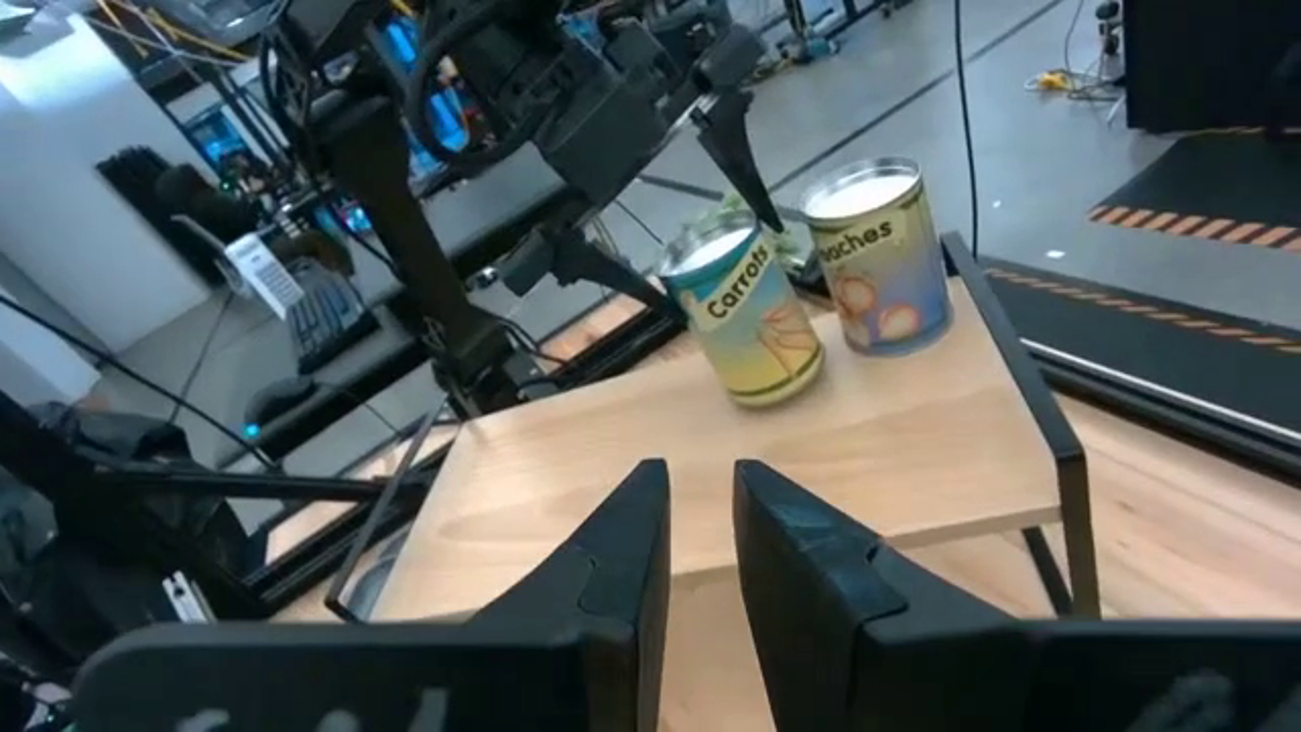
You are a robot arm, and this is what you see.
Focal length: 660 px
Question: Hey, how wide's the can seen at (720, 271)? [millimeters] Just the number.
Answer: 61

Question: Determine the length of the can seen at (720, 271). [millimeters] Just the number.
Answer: 119

